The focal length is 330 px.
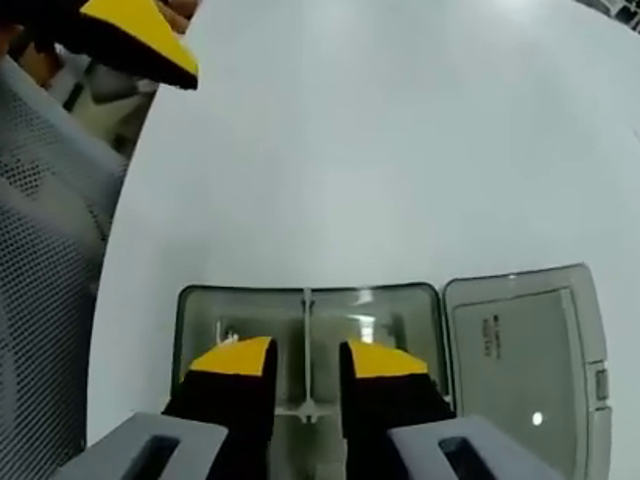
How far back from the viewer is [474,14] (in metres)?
0.339

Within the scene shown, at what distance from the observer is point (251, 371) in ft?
0.291

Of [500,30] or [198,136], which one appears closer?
[198,136]

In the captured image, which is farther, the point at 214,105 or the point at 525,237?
the point at 214,105

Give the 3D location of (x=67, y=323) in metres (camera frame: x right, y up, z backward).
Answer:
(-0.171, -0.065, -0.174)

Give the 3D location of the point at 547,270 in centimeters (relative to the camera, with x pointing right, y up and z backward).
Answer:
(13.1, -2.2, -15.8)

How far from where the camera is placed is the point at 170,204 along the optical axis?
0.207 m

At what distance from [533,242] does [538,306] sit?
0.064m

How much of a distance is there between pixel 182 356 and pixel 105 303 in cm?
9.1

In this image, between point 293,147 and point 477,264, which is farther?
point 293,147

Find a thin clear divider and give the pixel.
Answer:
(307,352)

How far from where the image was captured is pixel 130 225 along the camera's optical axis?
0.200 metres

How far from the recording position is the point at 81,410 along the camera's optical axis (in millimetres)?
164

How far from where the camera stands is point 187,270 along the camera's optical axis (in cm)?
19.0

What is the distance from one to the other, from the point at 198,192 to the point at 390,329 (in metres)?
0.151

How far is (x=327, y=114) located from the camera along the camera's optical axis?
244mm

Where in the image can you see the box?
[200, 320]

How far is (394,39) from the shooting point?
295 millimetres

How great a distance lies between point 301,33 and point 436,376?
327 mm
